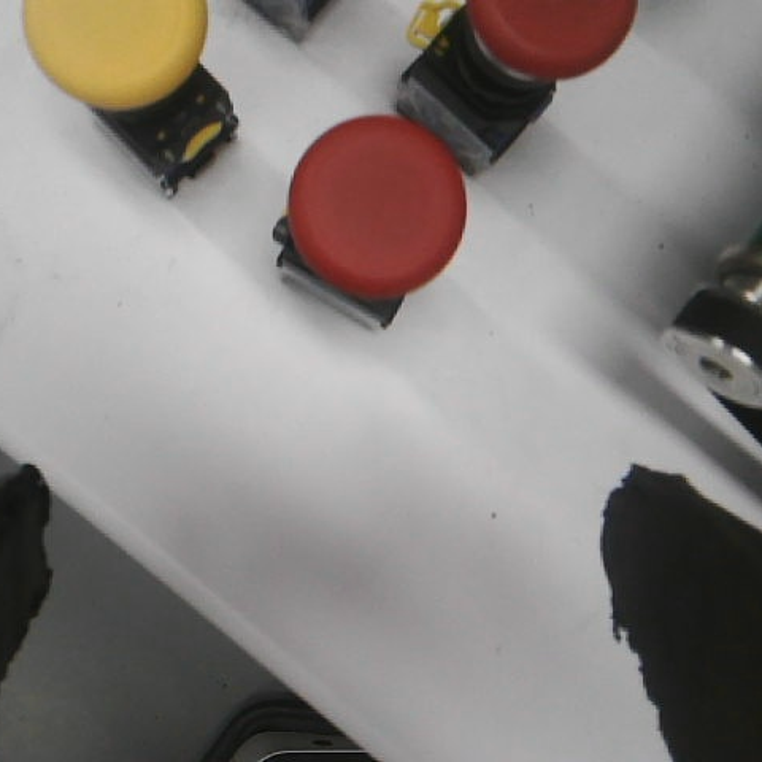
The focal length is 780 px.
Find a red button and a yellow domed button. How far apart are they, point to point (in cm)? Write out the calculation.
Red button: pixel (377, 205), depth ~ 16.2 cm
Yellow domed button: pixel (116, 54), depth ~ 15.9 cm
Offset across the image ~ 6.1 cm
Depth offset = 16.2 - 15.9 = 0.3 cm
Total distance = sqrt(offset across the image**2 + depth offset**2) = sqrt(6.1**2 + 0.3**2) = 6.1 cm
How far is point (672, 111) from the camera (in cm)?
24.4
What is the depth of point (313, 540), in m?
0.228
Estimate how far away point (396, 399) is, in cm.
23.2
